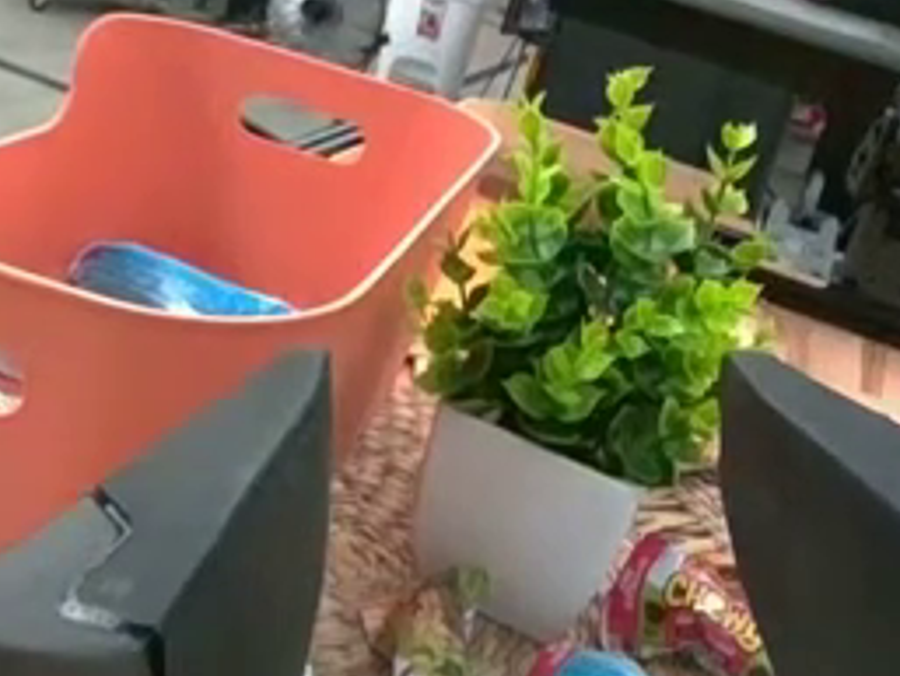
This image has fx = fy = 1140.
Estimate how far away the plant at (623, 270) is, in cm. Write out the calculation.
Physical size ~ 7.7 cm
Edge pixels: (491, 213), (748, 325)
Size in pixels = sqrt((748 - 491)**2 + (325 - 213)**2) = 280 px
Depth = focal length * physical size / size in pixels = 1140 * 7.7 / 280 = 31.4 cm
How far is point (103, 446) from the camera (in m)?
0.277
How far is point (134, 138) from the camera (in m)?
0.500
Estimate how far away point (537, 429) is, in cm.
33.1
